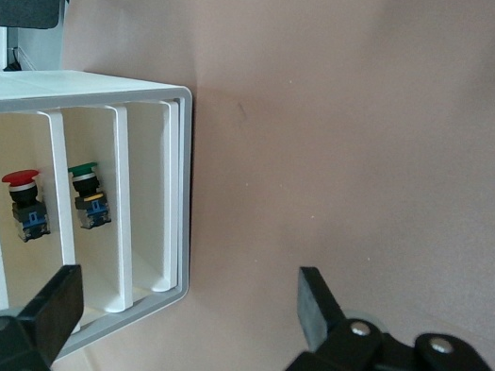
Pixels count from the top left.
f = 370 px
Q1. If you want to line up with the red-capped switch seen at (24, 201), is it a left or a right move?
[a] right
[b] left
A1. [b] left

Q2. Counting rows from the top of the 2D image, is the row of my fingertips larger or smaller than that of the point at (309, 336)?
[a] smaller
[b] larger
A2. [a] smaller

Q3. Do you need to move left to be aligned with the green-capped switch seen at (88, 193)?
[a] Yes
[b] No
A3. [a] Yes

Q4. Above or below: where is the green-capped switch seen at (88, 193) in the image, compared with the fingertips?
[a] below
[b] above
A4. [b] above

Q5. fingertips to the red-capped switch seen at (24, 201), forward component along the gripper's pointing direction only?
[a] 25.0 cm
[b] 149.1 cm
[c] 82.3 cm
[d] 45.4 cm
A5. [a] 25.0 cm

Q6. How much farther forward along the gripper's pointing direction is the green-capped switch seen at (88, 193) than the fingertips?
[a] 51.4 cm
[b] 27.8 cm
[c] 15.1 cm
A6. [b] 27.8 cm

